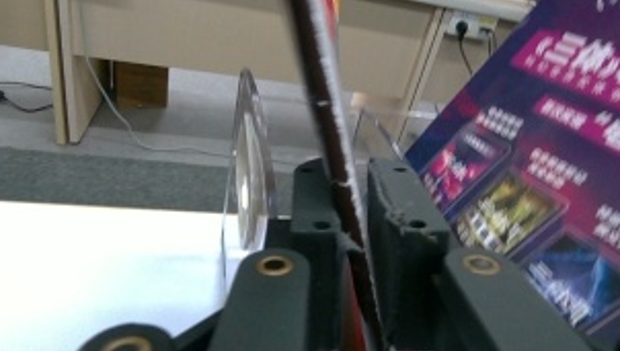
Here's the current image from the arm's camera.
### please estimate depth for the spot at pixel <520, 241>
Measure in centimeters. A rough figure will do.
Estimated at 22 cm.

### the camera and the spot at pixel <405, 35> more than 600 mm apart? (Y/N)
Y.

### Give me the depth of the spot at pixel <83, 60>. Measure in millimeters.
About 1469 mm from the camera.

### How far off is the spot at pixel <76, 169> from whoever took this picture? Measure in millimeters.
1419 mm or so.

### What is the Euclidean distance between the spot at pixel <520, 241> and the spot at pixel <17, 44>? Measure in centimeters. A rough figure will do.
About 155 cm.

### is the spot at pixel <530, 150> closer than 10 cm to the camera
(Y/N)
N.

